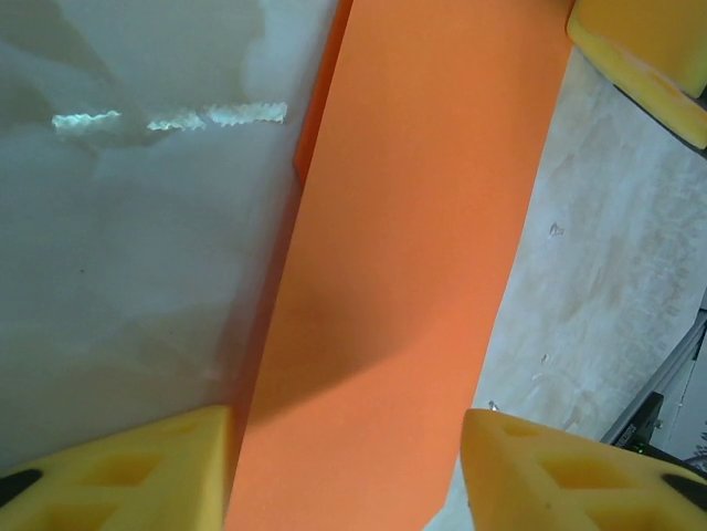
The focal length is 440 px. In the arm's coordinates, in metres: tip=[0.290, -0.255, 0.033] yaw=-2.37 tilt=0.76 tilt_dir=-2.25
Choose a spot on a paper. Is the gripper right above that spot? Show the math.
Paper: at (420, 221)
Where the gripper would land: (301, 391)
Gap right in the image ≈ 0.041 m
Gap up in the image ≈ 0.035 m
Image right, in the arm's axes = (cos(yaw), sin(yaw)) = (cos(-2.37), sin(-2.37)) = (-0.717, -0.697)
Image up, in the arm's axes = (-sin(yaw), cos(yaw)) = (0.697, -0.717)
Move = gap right * image right + gap up * image up = 0.041 * (-0.717, -0.697) + 0.035 * (0.697, -0.717) = (-0.005, -0.054) m
New position = tip + move = (0.290, -0.255) + (-0.005, -0.054) = (0.285, -0.309) m
Distance to move = sqrt((-0.005)^2 + (-0.054)^2) = 0.054 m
Lined up (within 0.02 m)? 0.054 >= 0.02, so no
